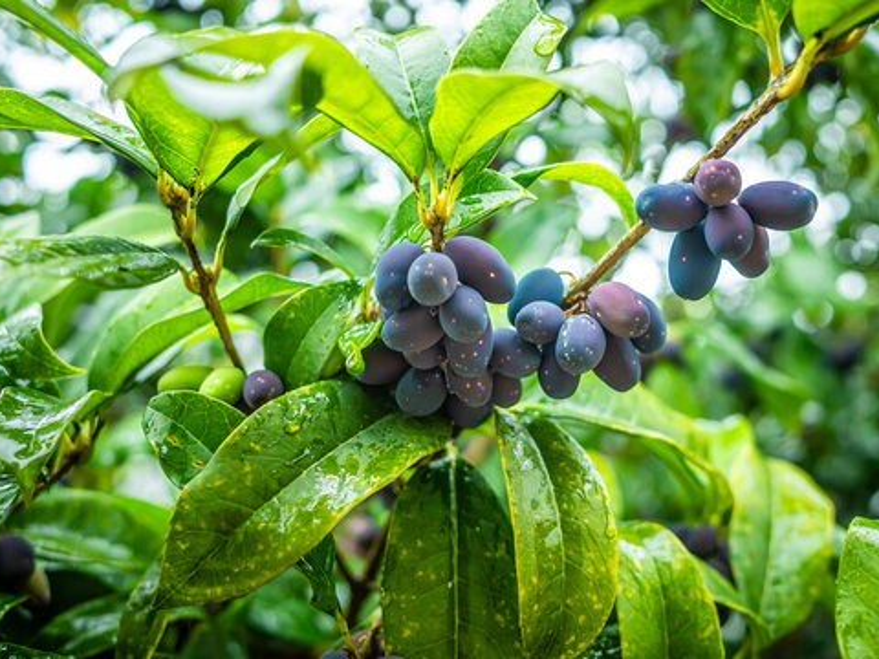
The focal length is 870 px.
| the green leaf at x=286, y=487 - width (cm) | 3.1 |
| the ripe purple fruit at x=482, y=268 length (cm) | 1.9 |
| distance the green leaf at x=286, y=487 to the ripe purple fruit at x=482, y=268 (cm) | 6.6 |
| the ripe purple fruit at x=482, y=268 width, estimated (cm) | 1.0 |
